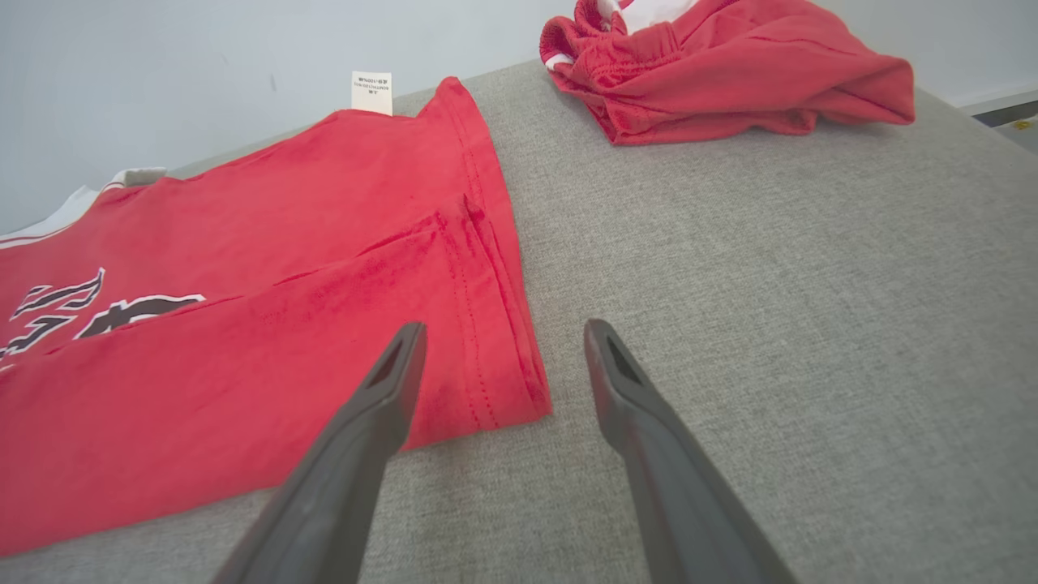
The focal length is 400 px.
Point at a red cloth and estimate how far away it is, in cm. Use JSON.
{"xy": [751, 63], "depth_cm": 17.2}
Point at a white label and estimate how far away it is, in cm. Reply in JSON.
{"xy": [373, 83], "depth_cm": 26.6}
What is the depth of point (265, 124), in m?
0.48
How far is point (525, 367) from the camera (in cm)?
13.5
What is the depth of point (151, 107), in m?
0.44
